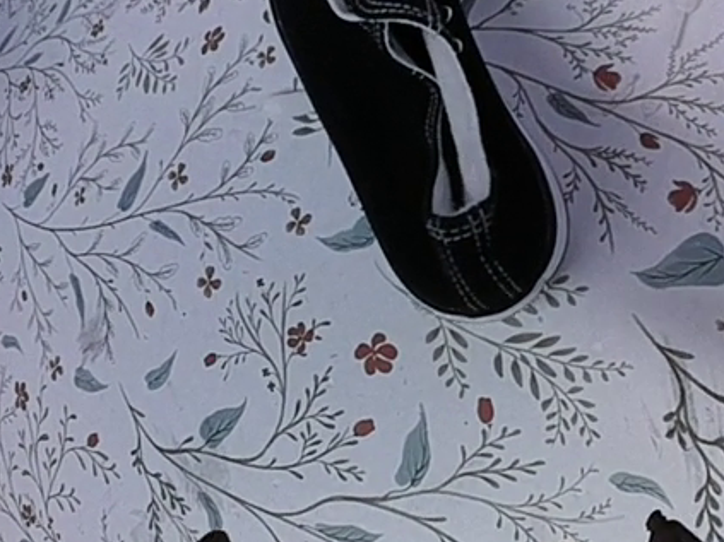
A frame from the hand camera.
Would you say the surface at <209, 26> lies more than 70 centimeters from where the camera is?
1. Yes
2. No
2.
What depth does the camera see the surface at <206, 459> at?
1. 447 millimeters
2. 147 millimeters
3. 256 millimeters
3.
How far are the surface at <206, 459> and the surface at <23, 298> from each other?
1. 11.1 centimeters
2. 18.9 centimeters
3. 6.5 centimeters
2.
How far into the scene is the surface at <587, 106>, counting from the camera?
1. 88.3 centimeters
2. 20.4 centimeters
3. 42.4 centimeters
2.
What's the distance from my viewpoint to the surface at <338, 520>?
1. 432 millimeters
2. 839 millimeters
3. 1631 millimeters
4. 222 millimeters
4.
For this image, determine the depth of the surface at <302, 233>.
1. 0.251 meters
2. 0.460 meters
1.
